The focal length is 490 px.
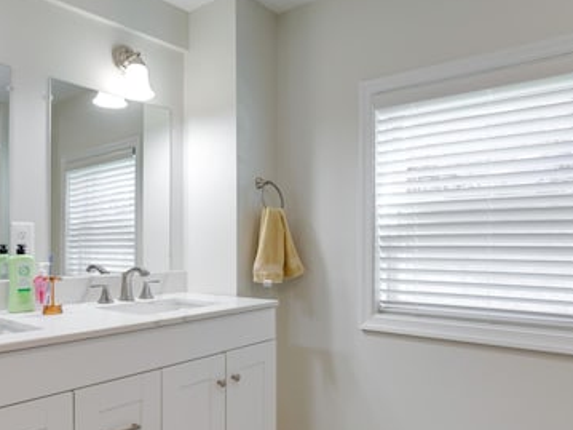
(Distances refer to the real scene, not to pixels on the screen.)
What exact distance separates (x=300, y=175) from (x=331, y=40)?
682 millimetres

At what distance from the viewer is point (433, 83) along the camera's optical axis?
7.36 feet

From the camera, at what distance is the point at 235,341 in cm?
199

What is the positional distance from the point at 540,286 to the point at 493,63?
89 cm

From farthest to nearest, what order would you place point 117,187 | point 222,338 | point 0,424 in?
1. point 117,187
2. point 222,338
3. point 0,424

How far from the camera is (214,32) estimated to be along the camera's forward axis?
2.52 m

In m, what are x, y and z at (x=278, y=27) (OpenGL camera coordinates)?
(-0.06, 1.02, -2.72)

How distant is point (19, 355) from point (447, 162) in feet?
5.94

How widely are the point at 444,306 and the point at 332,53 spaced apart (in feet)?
4.31

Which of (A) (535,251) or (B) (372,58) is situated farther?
(B) (372,58)

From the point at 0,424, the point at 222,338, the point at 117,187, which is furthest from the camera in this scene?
the point at 117,187

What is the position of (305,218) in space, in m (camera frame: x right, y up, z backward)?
(0.09, -0.02, -2.58)

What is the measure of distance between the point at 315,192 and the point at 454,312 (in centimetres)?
85

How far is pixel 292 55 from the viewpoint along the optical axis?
8.73ft

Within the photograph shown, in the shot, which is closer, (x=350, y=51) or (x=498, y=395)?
(x=498, y=395)

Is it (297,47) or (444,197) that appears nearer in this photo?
(444,197)

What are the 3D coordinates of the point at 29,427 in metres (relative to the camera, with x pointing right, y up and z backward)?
(-0.70, -0.58, -1.22)

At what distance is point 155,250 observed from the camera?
243 centimetres

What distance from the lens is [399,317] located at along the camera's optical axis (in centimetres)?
229

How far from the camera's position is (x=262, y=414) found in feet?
6.97

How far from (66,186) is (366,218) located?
1382 millimetres

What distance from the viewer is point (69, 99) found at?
2073mm

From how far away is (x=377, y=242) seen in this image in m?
2.38
